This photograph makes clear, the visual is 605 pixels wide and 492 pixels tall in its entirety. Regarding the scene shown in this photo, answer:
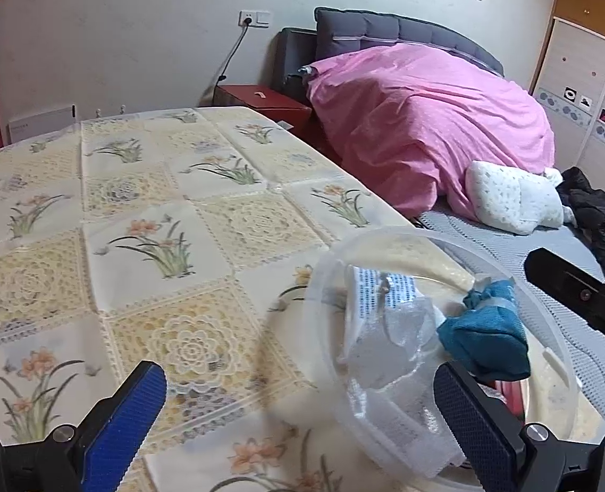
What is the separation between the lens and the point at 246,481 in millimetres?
129

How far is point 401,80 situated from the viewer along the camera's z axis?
1074mm

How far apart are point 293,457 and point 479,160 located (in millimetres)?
1224

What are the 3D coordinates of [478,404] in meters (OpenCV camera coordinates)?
(0.050, 0.044, 0.076)

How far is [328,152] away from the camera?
134.9 cm

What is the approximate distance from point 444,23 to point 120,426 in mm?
2629

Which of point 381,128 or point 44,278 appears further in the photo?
point 381,128

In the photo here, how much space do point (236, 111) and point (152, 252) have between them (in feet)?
1.243

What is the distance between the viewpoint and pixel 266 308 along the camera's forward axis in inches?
8.65

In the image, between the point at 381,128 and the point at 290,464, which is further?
the point at 381,128

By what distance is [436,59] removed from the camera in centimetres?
124.6

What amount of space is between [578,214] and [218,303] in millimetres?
1854

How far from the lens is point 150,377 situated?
9.4 cm

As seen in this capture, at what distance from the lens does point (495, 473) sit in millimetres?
57

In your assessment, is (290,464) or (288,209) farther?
(288,209)

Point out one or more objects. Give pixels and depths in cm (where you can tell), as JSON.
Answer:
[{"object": "floral cloth", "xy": [151, 235], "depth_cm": 25.1}, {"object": "teal cloth pouch", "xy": [486, 331], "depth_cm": 17.3}, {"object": "clear plastic bowl", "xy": [561, 373]}, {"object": "pink quilt", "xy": [428, 118], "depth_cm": 95.4}]

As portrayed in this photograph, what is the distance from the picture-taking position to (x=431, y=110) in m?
0.967

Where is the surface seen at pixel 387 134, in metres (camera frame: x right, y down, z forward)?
(0.279, -0.371, 1.022)
